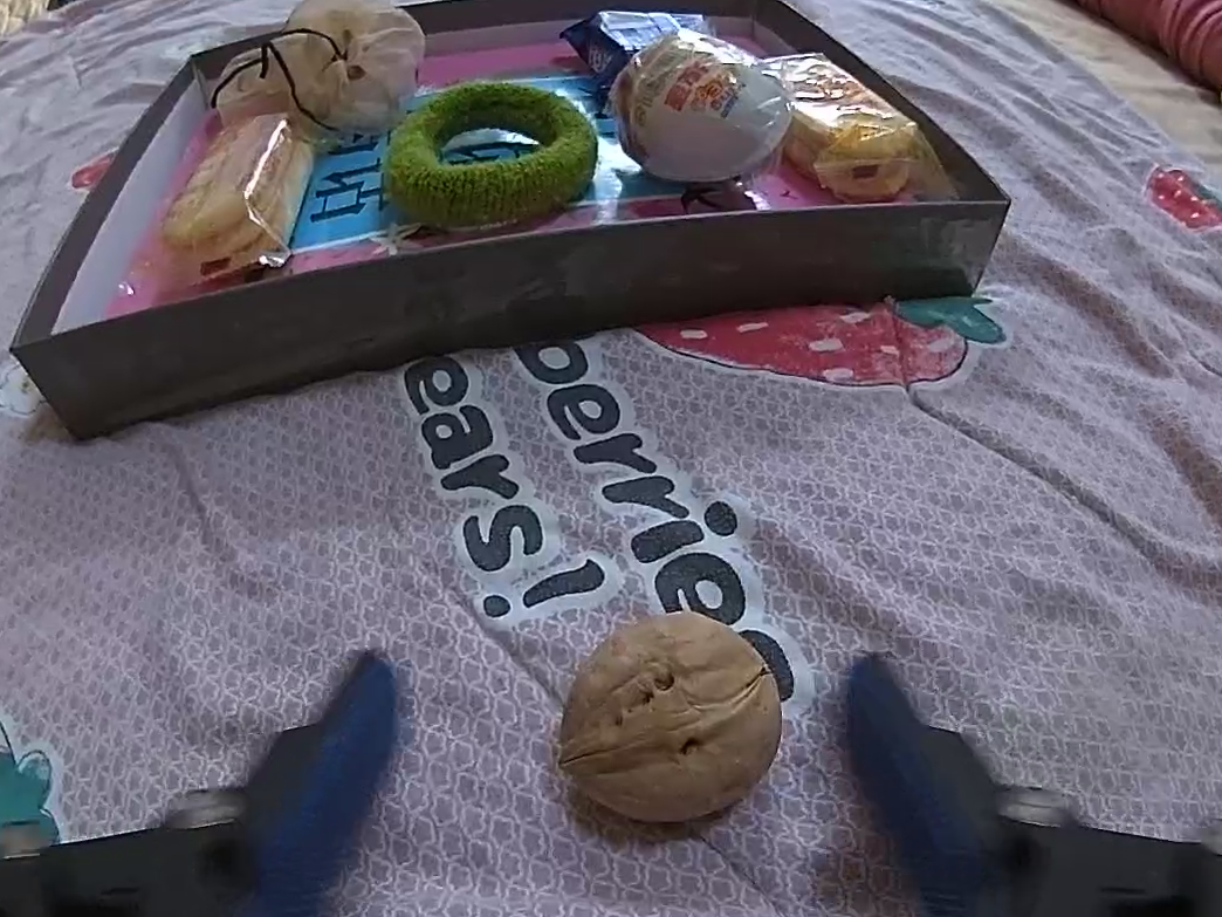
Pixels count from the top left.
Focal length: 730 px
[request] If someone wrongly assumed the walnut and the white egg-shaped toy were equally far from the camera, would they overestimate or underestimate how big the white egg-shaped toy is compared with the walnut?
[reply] Underestimate
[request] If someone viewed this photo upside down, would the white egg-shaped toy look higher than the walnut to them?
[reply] No
